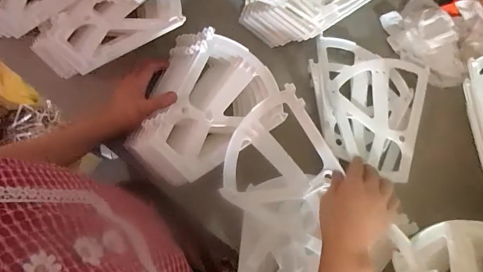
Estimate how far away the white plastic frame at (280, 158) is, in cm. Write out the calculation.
Opposite edges: (219, 191), (320, 132)
True size: about 19.1 cm
Apparent size = sqrt((320 - 219)^2 + (191 - 132)^2) = 117 px
Focal length: about 300 px
Distance = focal length * true size / apparent size = 300 * 19.1 / 117 = 49.0 cm
